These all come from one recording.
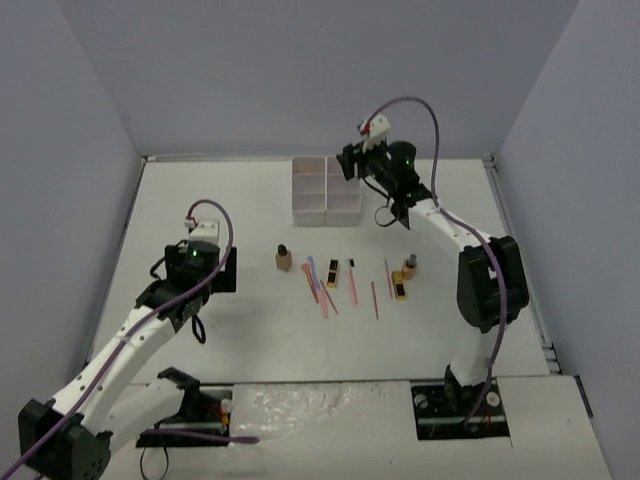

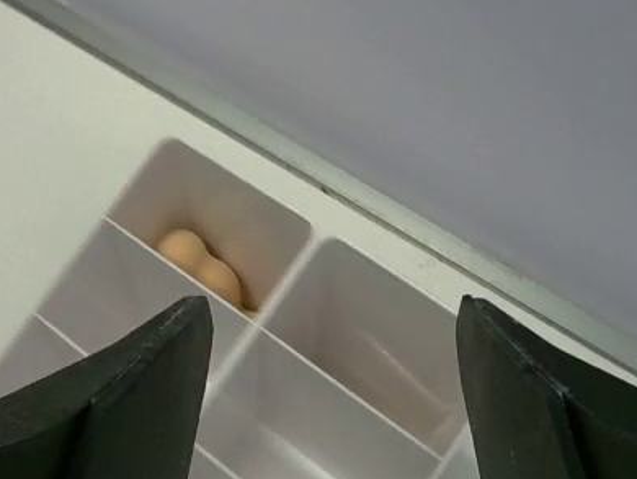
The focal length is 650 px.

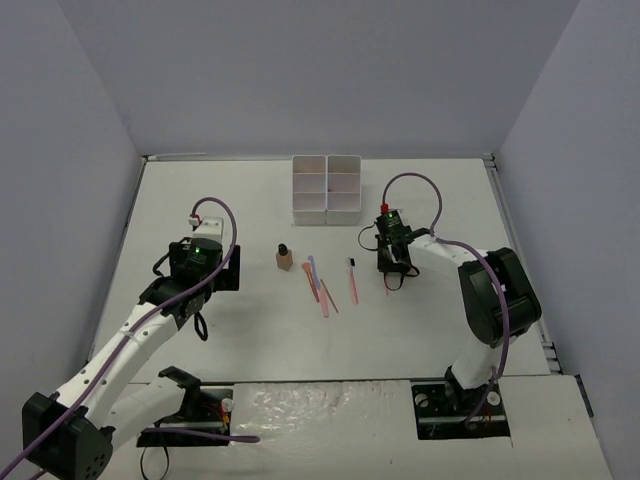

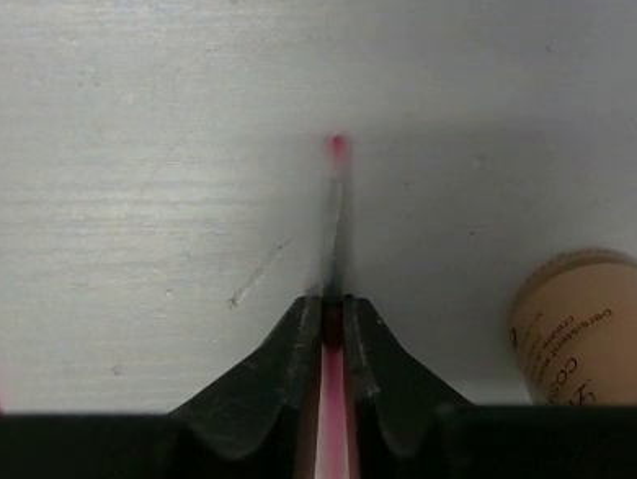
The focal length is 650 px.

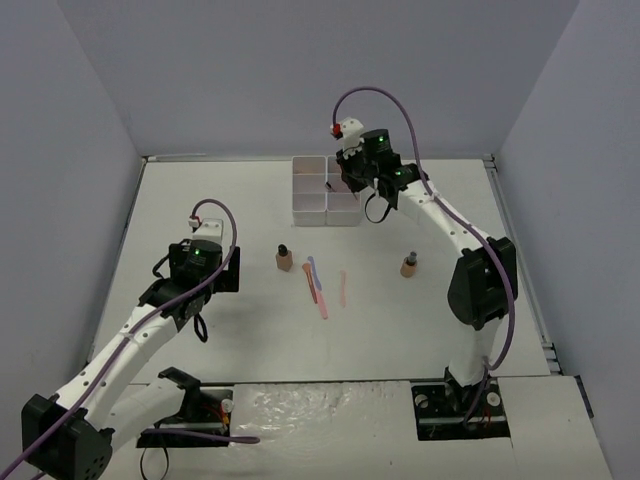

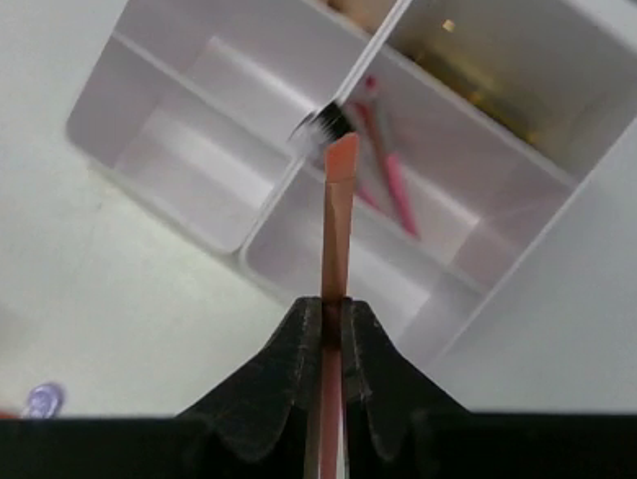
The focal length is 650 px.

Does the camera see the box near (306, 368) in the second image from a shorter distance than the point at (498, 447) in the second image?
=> No.
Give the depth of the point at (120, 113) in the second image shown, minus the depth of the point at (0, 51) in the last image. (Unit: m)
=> 0.169 metres.
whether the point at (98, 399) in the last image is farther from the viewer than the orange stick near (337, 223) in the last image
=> Yes.
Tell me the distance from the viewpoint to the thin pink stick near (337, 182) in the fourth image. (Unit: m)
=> About 0.140 metres.
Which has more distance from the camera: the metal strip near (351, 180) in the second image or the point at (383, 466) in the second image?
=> The metal strip near (351, 180) in the second image.
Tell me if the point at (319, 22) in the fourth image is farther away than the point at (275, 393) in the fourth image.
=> Yes.
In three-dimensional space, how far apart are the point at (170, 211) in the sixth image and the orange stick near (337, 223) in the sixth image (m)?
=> About 0.206 metres.
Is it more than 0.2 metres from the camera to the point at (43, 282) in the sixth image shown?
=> Yes.
